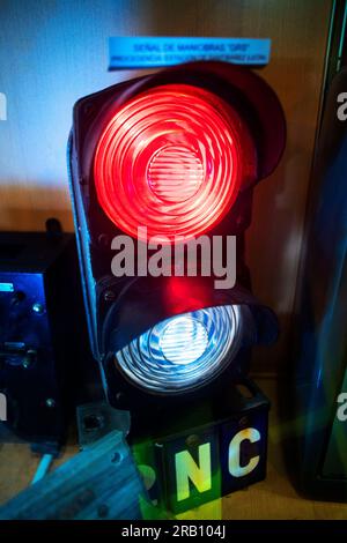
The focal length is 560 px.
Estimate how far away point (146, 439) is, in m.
0.690
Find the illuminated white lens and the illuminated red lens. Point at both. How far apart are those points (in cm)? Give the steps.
Illuminated white lens: pixel (183, 350), depth ≈ 63.3 cm
Illuminated red lens: pixel (171, 162), depth ≈ 58.4 cm
Difference in the image plane ≈ 20.6 cm
Depth difference = 63.3 − 58.4 = 4.9 cm
Straight-line distance = √(difference in the image plane² + depth difference²) = √(20.6² + 4.9²) = 21.2 cm
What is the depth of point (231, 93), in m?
0.545
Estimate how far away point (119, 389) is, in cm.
61.9
